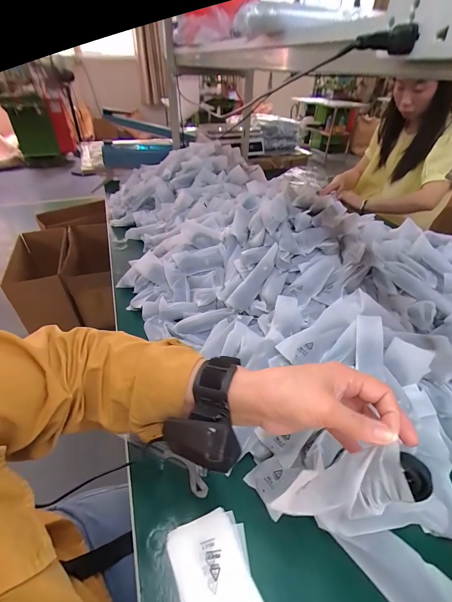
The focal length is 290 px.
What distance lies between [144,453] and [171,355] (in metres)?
0.231

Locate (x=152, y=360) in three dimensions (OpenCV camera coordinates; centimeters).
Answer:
(-7.1, 5.7, 27.5)

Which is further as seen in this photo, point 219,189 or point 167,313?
point 219,189

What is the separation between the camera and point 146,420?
0.927 feet

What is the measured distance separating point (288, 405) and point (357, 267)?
43.5 centimetres

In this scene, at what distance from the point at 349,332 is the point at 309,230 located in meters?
0.267

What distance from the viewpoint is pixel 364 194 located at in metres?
1.219

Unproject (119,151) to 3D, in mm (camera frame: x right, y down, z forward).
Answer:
(-523, -736, 1413)

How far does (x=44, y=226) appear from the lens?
1.765m

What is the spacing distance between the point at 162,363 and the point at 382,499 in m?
0.215

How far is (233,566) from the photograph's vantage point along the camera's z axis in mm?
323

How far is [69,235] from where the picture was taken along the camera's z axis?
5.459ft

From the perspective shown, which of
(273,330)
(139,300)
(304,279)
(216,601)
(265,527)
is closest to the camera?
(216,601)

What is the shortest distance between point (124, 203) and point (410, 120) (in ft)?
3.433

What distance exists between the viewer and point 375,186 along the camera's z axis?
1.186 meters

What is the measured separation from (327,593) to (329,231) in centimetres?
56.3

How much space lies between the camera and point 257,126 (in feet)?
4.742

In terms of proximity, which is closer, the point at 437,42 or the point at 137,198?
the point at 437,42

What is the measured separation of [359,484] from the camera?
9.33 inches

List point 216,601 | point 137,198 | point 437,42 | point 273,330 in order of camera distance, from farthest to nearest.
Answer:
point 137,198 → point 273,330 → point 216,601 → point 437,42

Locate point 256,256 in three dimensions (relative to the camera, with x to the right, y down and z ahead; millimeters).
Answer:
(60, -90, 579)

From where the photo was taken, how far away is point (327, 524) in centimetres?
33.2

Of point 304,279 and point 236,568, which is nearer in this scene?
point 236,568
